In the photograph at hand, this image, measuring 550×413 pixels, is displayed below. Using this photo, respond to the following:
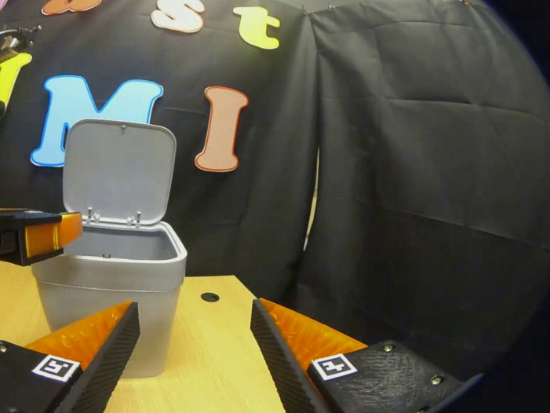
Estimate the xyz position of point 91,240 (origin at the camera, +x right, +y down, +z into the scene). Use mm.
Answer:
(-322, 75, 354)

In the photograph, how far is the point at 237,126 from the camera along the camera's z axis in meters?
0.759

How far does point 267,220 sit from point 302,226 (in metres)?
0.132

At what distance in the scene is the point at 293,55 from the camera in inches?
32.12

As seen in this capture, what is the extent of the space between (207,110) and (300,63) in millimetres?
457

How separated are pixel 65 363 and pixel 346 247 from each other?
80.2 centimetres

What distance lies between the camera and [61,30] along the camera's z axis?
348 millimetres

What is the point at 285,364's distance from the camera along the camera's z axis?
9.0 centimetres

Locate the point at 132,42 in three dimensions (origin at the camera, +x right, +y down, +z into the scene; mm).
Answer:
(-371, -562, 497)

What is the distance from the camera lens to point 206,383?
0.319m

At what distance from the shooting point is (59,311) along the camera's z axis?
0.186 metres

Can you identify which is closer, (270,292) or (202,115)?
(202,115)

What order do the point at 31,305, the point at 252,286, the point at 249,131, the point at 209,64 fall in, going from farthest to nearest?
the point at 252,286 → the point at 249,131 → the point at 209,64 → the point at 31,305

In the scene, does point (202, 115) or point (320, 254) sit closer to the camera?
point (202, 115)

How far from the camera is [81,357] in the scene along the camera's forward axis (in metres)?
0.062

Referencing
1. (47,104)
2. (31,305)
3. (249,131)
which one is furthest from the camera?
(249,131)

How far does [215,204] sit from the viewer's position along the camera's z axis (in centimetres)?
79.1

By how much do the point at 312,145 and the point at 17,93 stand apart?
96.9 centimetres

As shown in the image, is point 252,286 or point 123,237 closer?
point 123,237

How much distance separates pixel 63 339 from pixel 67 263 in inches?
6.38

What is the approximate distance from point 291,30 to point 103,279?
44.56 inches

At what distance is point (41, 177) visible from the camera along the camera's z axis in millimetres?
434

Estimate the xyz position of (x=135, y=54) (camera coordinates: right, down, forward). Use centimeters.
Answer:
(-36.2, -51.1, 51.2)
